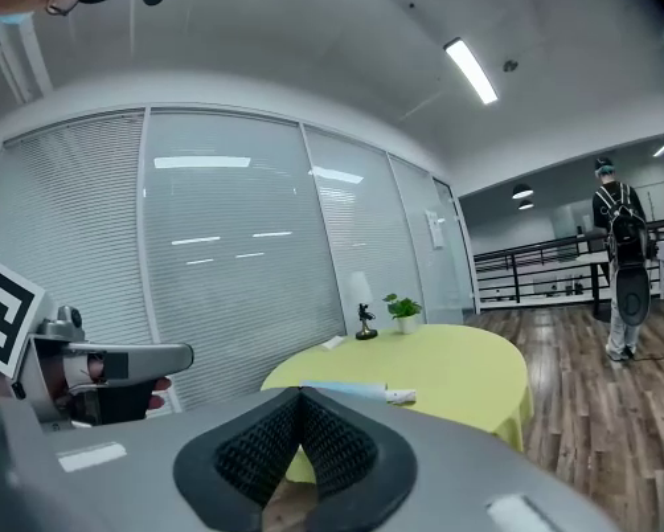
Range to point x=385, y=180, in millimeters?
1993 millimeters, roughly.
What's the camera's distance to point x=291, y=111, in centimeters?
About 143.2 centimeters.
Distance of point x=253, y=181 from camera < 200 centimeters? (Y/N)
Y.
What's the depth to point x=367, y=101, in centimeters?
I'd estimate 224.9 centimeters.
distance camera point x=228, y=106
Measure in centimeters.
107.9 centimeters or so.
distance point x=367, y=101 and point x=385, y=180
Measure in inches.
Close to 50.7 inches.
